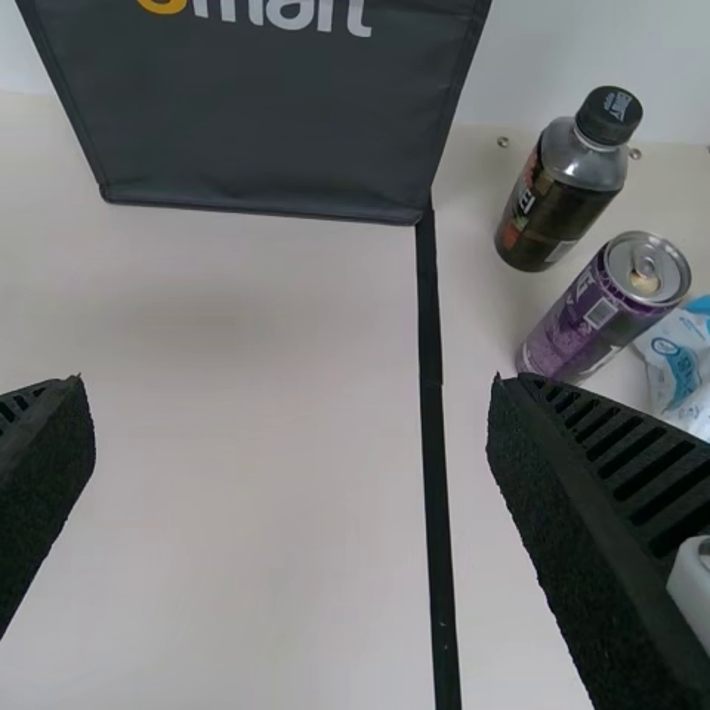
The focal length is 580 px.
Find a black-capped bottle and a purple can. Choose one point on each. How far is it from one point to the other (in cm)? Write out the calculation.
Black-capped bottle: at (573, 176), depth ≈ 42.4 cm
Purple can: at (638, 277), depth ≈ 35.4 cm
Offset across the image ≈ 8.4 cm
Depth offset = 42.4 − 35.4 = 7.0 cm
Straight-line distance = √(offset across the image² + depth offset²) = √(8.4² + 7.0²) = 10.9 cm
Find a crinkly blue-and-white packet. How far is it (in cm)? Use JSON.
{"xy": [707, 376], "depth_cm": 42.2}
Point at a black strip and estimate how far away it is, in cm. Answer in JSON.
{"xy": [428, 296], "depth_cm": 51.3}
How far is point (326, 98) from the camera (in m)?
0.431
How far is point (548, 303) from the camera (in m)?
0.519
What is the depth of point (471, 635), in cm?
39.7
